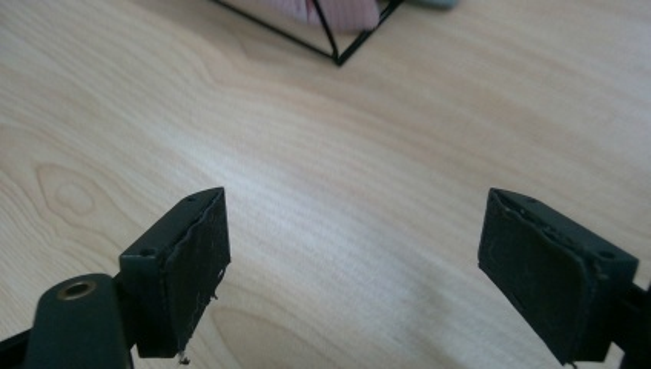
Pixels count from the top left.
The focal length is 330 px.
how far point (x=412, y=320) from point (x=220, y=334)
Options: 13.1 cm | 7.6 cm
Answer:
7.6 cm
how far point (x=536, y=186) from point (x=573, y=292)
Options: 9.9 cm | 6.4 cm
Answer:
9.9 cm
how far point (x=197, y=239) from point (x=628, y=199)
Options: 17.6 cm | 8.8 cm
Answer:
17.6 cm
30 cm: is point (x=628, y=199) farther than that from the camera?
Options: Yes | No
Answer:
No
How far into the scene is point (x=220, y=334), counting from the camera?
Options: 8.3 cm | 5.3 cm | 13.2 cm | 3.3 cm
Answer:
13.2 cm
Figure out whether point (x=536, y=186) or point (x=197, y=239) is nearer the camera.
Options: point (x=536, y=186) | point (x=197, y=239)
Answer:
point (x=197, y=239)
